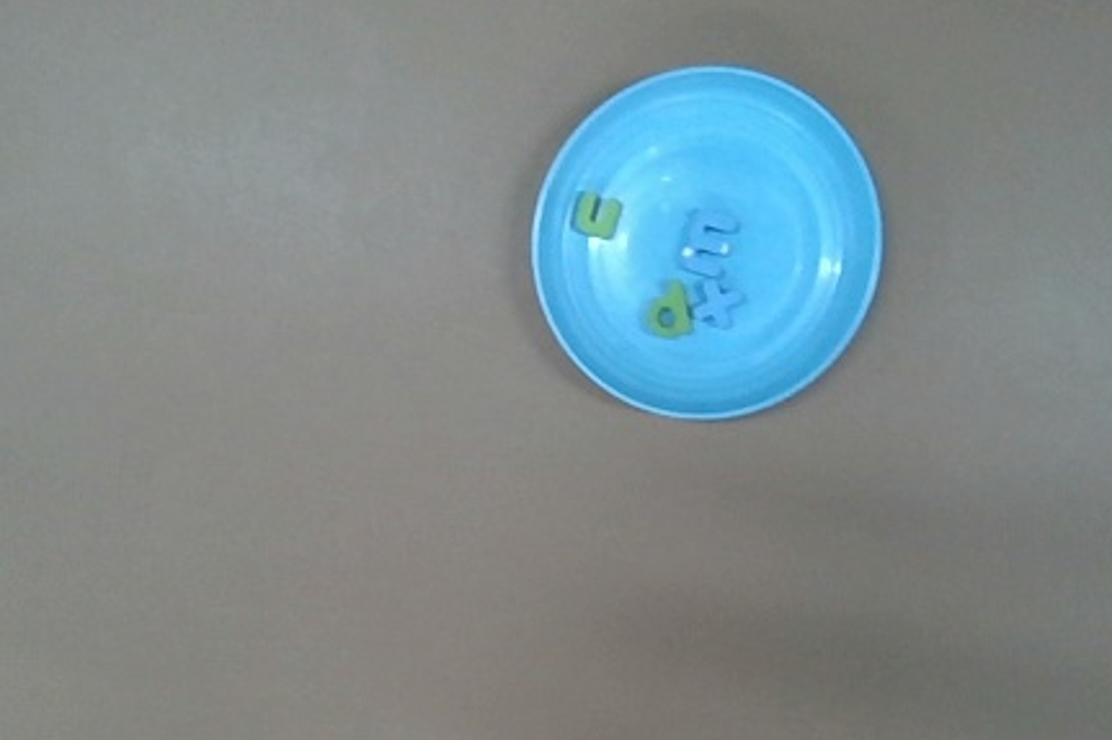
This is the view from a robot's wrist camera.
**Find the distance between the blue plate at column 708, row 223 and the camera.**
592 millimeters

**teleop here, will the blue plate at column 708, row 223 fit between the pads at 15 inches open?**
yes

